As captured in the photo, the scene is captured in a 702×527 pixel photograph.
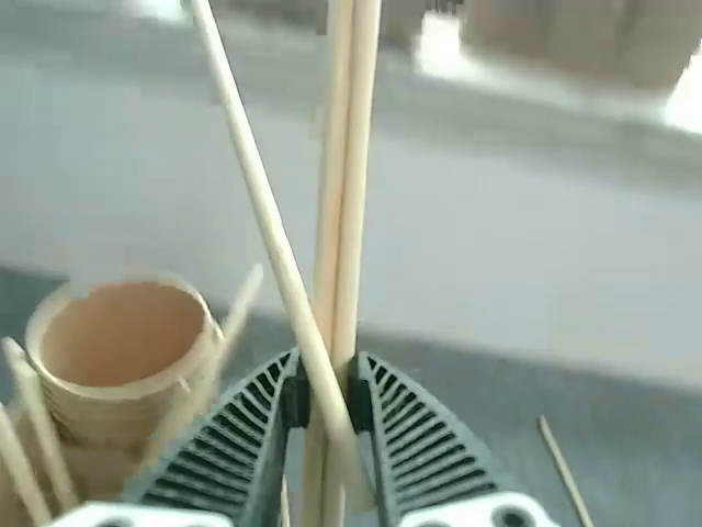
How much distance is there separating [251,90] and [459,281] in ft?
0.857

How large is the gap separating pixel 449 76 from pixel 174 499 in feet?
1.224

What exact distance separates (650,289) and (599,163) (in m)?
0.156

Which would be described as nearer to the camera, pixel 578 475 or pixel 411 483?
pixel 411 483

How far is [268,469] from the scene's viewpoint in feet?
0.295

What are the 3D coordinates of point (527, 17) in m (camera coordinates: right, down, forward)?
(0.134, -0.204, 0.410)

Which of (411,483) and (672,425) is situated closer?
(411,483)

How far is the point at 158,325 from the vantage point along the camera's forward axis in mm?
276

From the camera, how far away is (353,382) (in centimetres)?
11.9

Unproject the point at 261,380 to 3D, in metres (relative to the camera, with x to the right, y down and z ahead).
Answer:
(-0.024, 0.027, 0.115)

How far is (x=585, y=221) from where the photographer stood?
0.454 m

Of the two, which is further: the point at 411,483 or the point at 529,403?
the point at 529,403

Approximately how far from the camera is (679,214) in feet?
1.468

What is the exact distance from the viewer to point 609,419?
48.8cm

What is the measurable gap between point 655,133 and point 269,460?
0.424 metres

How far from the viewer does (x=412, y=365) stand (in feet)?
1.678

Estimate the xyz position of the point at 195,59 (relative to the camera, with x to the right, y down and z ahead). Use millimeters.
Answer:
(-129, -156, 380)

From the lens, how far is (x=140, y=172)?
44.2cm

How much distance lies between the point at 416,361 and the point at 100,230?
1.105 ft

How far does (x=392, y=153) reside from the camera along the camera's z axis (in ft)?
1.390

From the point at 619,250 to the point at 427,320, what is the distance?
0.196 meters
